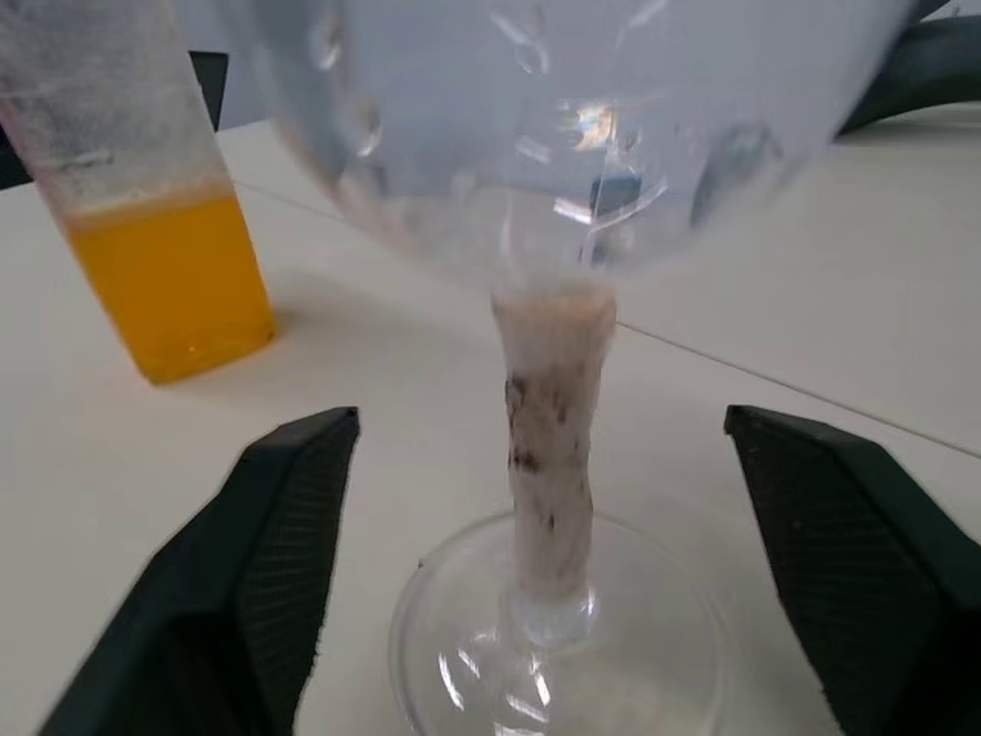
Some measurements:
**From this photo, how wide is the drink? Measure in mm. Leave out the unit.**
55

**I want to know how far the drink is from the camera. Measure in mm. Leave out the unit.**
213

